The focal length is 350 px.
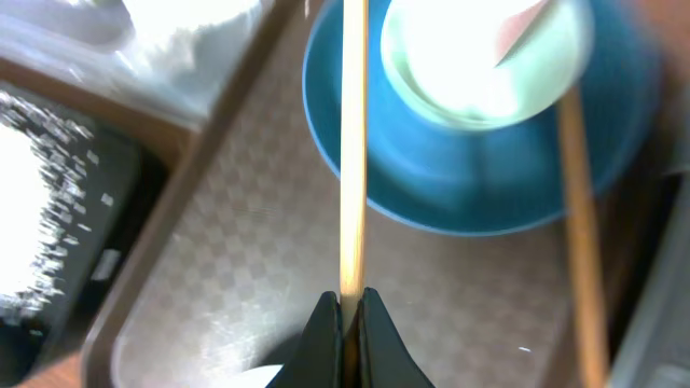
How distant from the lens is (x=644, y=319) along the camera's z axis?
18.9 cm

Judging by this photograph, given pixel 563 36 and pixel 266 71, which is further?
pixel 266 71

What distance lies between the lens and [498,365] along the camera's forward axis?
224mm

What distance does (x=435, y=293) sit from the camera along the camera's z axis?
238 millimetres

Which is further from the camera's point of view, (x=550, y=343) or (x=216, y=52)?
(x=216, y=52)

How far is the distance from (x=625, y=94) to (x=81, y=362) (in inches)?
15.77

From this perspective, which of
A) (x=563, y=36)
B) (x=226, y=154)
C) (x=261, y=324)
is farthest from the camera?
(x=226, y=154)

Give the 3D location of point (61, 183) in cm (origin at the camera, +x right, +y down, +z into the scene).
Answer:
(-23.2, -0.7, 28.7)

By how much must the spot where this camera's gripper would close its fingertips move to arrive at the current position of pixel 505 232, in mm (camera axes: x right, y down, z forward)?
(90, -13, 97)

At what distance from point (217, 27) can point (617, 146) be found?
0.29 m

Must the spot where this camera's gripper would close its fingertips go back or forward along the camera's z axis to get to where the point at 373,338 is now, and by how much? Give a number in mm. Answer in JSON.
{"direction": "back", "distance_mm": 25}

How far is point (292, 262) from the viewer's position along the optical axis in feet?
0.83

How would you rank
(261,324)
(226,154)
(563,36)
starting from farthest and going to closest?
(226,154)
(261,324)
(563,36)

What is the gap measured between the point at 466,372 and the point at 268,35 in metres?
0.29

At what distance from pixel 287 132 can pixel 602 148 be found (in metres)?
0.21

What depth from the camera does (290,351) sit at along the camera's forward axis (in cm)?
24.3

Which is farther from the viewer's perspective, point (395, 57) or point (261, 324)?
point (261, 324)

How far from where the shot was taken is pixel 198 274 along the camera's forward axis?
0.856 feet

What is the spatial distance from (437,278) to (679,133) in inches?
7.39

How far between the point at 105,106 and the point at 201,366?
0.23 metres

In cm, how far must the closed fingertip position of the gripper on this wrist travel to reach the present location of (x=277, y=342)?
17.2

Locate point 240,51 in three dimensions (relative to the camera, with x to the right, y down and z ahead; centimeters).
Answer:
(-8.0, -11.2, 27.7)

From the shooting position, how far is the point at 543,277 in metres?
0.23

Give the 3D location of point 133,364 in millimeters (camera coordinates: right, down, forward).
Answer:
(-154, 127, 255)

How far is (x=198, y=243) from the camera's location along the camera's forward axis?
0.27 metres

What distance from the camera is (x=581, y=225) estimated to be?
0.18 meters

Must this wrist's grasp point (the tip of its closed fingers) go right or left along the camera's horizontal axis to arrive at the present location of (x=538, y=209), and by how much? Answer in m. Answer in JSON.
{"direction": "right", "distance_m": 0.113}
